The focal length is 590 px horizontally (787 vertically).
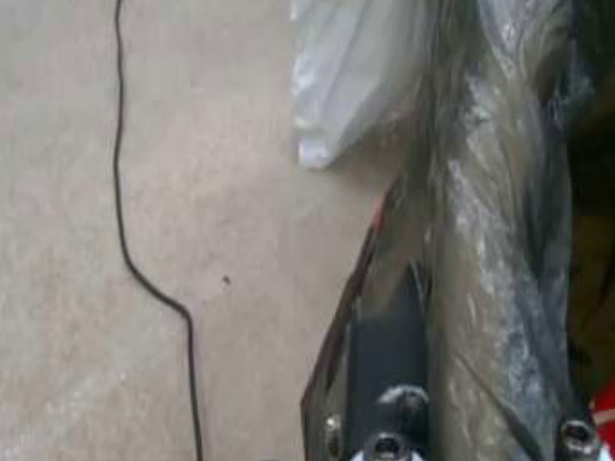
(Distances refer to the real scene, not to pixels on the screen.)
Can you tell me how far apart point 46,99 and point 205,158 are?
338 millimetres

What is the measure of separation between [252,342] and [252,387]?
0.050 m

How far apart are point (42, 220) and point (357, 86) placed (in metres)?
0.456

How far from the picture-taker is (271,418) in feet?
1.991

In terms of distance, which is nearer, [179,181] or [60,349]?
[60,349]

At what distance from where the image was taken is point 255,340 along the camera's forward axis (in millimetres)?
675

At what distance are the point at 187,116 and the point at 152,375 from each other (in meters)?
0.401

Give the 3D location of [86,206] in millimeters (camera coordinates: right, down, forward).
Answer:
(-304, -21, 866)

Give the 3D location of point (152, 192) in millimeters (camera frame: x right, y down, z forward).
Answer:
(-213, -37, 867)

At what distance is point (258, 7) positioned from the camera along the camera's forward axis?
1176mm

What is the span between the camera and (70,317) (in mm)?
737

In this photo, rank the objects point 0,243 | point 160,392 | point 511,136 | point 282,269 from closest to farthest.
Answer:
point 511,136 < point 160,392 < point 282,269 < point 0,243

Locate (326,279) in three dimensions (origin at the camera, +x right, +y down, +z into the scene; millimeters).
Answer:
(27, 46, 715)

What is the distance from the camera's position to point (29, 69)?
1.127 metres

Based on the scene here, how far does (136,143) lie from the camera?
0.948 m

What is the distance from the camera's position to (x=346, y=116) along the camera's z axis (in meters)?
0.806

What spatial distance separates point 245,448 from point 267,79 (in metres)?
0.550

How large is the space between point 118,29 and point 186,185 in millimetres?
435

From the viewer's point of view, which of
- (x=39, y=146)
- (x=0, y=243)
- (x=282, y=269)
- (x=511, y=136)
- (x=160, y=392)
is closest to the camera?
(x=511, y=136)

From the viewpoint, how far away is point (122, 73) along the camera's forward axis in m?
1.082

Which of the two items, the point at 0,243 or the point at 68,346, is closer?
the point at 68,346

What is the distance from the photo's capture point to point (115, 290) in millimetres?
756
